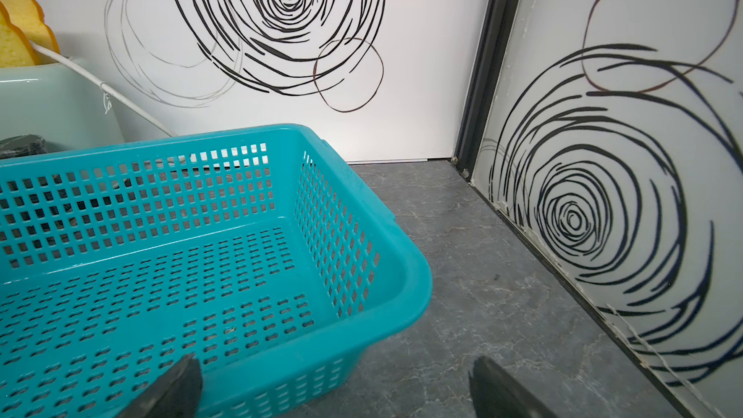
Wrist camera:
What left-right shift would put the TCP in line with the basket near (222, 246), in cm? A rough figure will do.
Something like 13 centimeters left.

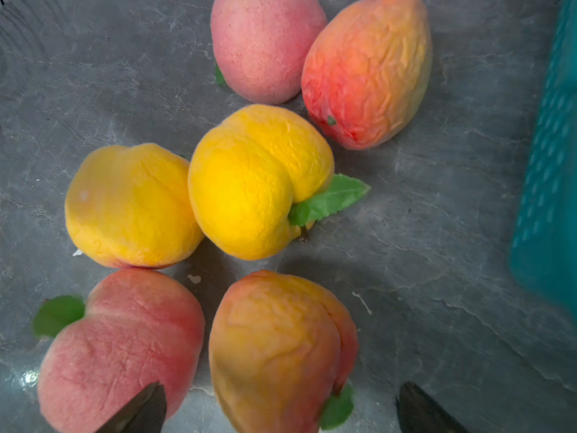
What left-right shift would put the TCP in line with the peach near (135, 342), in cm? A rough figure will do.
Something like 7 centimeters left.

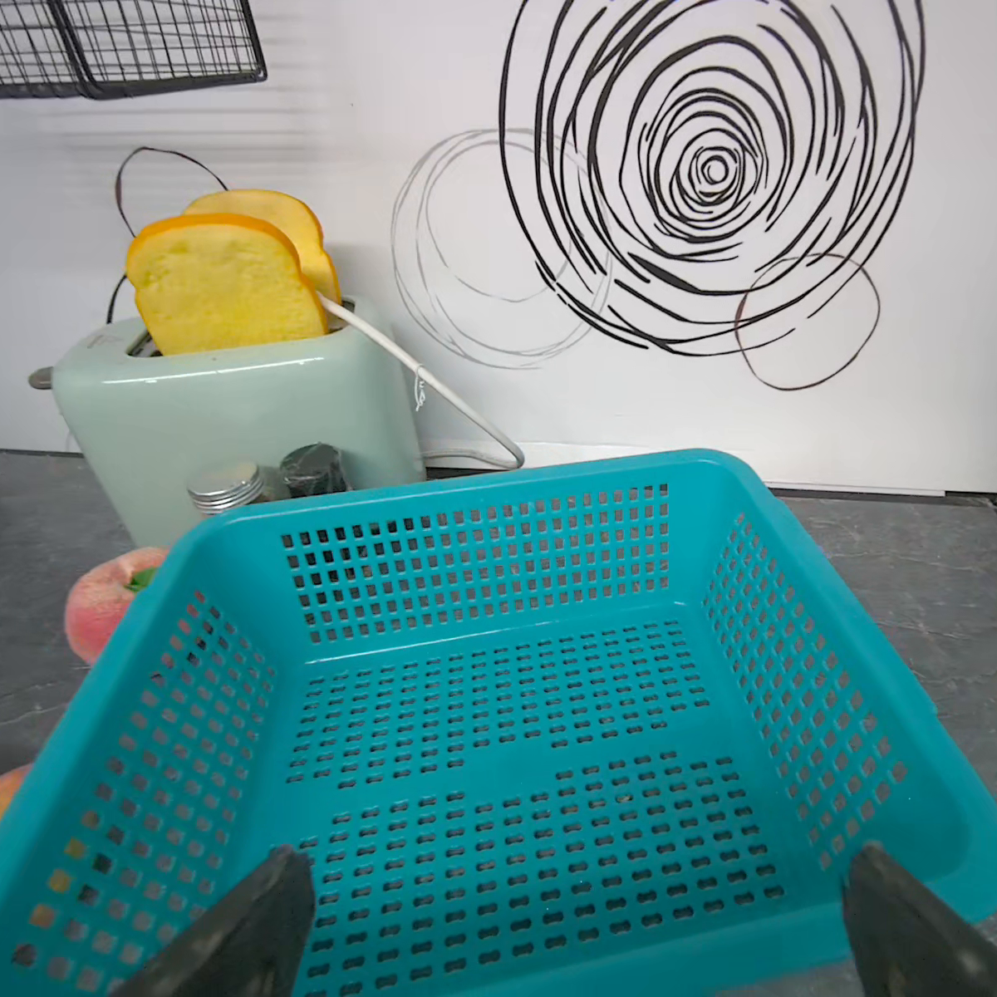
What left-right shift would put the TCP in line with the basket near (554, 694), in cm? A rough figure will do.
Something like 2 centimeters left.

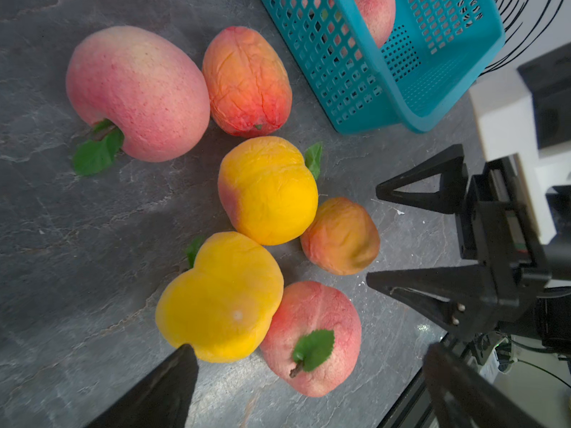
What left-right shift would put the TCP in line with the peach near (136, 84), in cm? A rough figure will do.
Something like 9 centimeters left.

